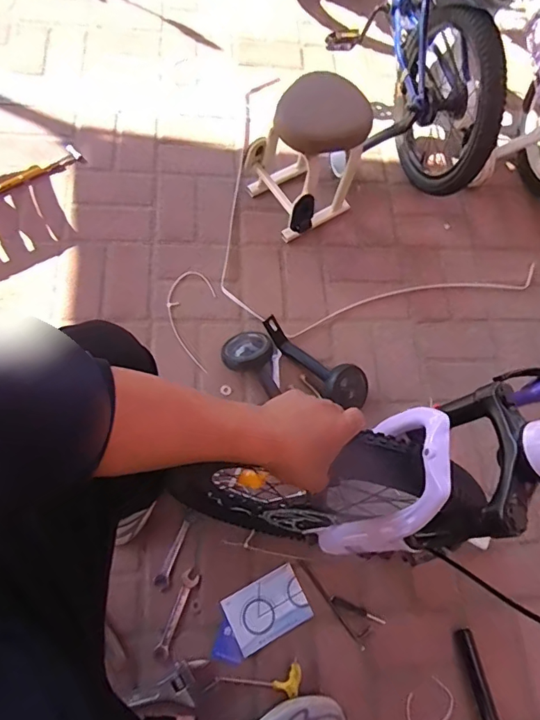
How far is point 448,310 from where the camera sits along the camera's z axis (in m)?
1.127

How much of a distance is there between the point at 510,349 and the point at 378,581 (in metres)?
0.630

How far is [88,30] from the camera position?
1.337m

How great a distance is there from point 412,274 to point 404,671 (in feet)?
2.749

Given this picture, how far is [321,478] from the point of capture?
0.500 m

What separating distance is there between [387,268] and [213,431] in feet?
2.833

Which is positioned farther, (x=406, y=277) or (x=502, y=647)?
(x=406, y=277)

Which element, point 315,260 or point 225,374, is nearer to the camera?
point 225,374

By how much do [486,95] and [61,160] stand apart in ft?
3.208

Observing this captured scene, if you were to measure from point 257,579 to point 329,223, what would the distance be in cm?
83.5

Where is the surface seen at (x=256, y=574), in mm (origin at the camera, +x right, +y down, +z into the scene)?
(-25, 401, 881)

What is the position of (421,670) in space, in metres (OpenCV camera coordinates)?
(0.276, 0.567, 0.862)

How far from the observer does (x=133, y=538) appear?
0.864 metres

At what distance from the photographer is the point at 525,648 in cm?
89.1

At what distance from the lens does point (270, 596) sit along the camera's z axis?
2.857 feet

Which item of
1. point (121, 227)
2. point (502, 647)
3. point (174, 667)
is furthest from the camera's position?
point (121, 227)

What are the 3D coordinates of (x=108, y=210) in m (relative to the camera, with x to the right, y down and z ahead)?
(-0.392, -0.361, 1.143)

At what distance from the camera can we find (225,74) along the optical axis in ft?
4.475

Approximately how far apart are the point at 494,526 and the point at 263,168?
939mm

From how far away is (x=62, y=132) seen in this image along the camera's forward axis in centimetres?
122.8

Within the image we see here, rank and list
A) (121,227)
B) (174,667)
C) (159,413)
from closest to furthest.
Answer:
(159,413), (174,667), (121,227)

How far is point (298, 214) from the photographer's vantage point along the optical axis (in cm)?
103.5

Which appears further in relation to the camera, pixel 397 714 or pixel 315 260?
pixel 315 260
